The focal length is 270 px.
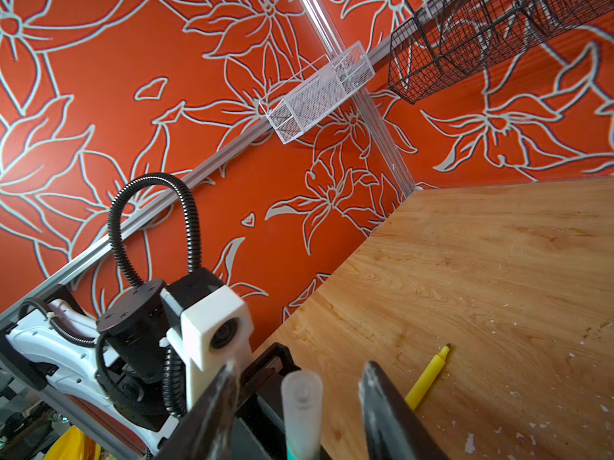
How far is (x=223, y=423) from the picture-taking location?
79 millimetres

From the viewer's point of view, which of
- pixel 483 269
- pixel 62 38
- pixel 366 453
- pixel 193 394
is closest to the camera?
pixel 193 394

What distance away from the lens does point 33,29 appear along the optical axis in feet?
1.70

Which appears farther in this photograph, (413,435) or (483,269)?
(483,269)

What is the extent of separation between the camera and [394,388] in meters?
0.08

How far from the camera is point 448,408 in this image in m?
0.34

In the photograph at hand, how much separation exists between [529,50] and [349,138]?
439 millimetres

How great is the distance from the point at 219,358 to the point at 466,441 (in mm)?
315

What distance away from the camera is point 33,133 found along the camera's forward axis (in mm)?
530

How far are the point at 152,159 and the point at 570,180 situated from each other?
0.87 meters

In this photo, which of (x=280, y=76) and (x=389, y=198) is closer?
(x=280, y=76)

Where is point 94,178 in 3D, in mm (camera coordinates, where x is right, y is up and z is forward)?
(-473, 109, 576)

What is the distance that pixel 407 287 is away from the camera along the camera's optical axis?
546mm

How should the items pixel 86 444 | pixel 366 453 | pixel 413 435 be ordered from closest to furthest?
pixel 413 435
pixel 366 453
pixel 86 444

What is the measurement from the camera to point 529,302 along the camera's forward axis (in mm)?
383

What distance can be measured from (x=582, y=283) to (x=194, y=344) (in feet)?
1.56

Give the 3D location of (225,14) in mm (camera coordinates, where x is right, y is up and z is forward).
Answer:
(-208, 513, 659)

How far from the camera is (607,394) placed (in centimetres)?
27.3

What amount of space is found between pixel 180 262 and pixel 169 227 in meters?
0.09

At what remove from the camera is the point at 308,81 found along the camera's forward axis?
1.918 feet

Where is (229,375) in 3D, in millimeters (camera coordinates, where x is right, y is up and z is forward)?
(-25, -43, 86)

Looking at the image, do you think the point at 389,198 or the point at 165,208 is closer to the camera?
the point at 165,208

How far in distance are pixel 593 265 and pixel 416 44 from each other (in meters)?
0.51
